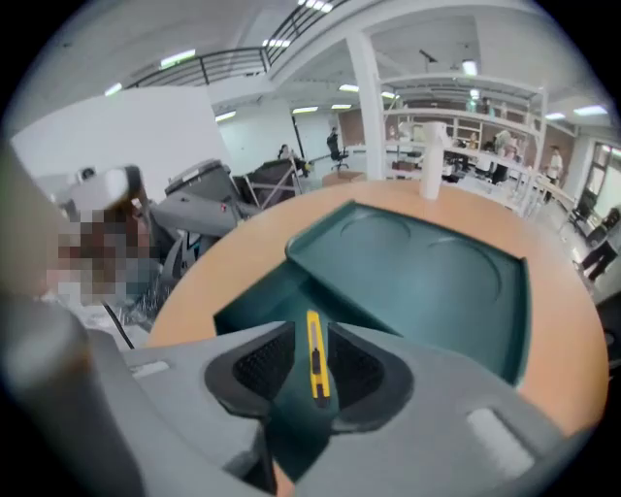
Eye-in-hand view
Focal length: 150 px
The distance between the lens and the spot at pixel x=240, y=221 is 614 millimeters.
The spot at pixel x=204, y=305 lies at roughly 242 millimeters from the camera.
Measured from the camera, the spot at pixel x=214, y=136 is 1312 millimeters away.
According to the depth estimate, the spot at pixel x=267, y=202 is 1322 millimeters from the camera.
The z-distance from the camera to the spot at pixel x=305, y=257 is 168 millimeters.
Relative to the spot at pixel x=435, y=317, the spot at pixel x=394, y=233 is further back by 74 millimeters.
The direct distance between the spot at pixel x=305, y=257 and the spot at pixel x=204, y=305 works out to 241 millimeters.
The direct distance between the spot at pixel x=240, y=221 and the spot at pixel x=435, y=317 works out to 694 millimeters.
